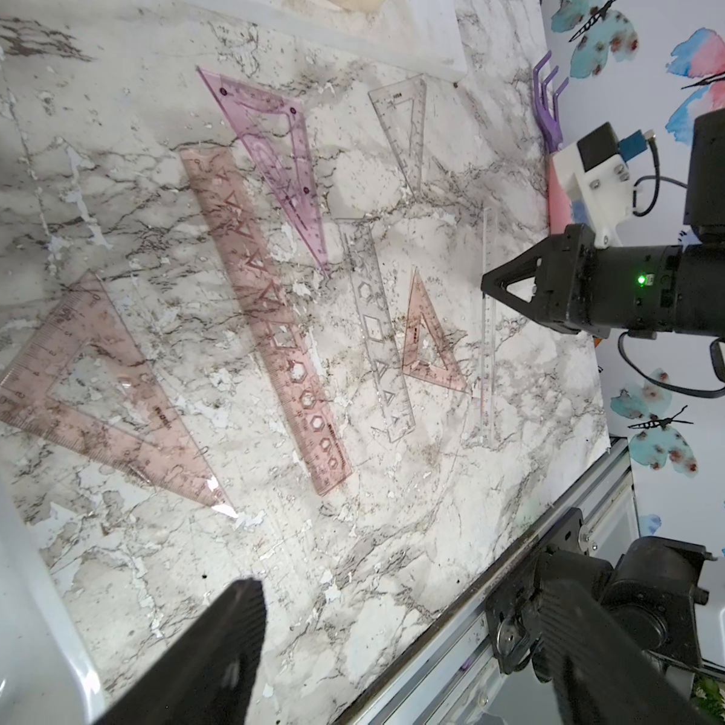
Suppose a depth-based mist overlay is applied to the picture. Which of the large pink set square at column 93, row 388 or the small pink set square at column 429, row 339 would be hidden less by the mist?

the large pink set square

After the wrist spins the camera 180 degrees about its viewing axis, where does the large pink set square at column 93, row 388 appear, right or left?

right

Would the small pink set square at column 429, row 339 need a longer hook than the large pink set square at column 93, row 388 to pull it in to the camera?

yes

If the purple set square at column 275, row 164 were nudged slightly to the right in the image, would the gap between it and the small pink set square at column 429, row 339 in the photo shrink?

yes

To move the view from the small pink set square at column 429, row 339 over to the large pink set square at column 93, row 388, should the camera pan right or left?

left

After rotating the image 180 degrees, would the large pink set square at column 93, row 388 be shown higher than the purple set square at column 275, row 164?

yes

